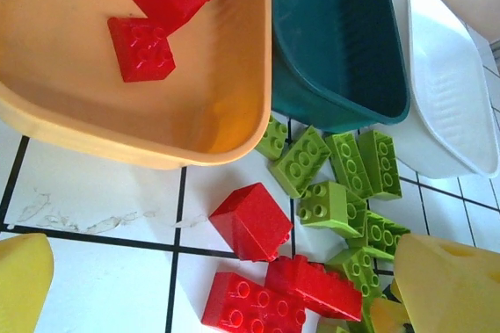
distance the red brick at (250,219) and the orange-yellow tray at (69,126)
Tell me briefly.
About 12.5 centimeters apart.
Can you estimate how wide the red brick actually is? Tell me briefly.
4.3 centimeters wide.
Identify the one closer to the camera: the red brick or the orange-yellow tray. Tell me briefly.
Looks like the orange-yellow tray.
